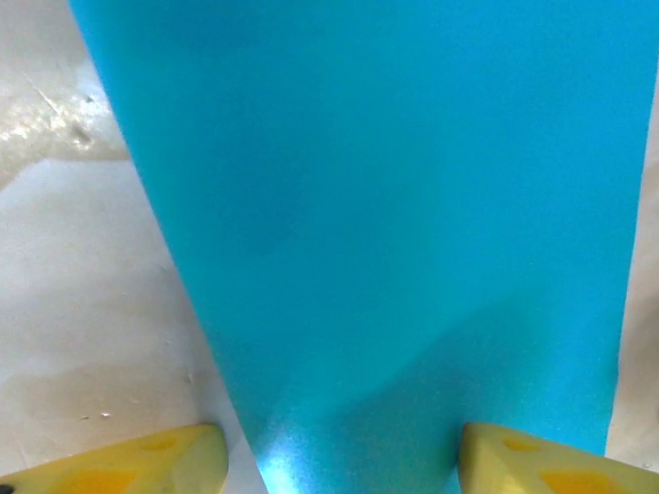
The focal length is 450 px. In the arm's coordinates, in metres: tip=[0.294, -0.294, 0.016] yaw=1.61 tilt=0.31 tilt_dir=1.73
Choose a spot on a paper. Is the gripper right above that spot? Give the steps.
Paper: at (399, 229)
Spot straight below the gripper: (338, 442)
Error right in the picture ≈ 0.011 m
Error up in the picture ≈ 0.046 m
Picture right, in the arm's axes = (cos(yaw), sin(yaw)) = (cos(1.61), sin(1.61)) = (-0.039, 0.999)
Picture up, in the arm's axes = (-sin(yaw), cos(yaw)) = (-0.999, -0.039)
Move = error right · picture right + error up · picture up = 0.011 · (-0.039, 0.999) + 0.046 · (-0.999, -0.039) = (-0.046, 0.009) m
Target = tip + move = (0.294, -0.294) + (-0.046, 0.009) = (0.248, -0.285) m
Length of the move = √((-0.046)² + 0.009²) = 0.047 m
Lined up (within 0.02 m)? 0.047 ≥ 0.02, so no
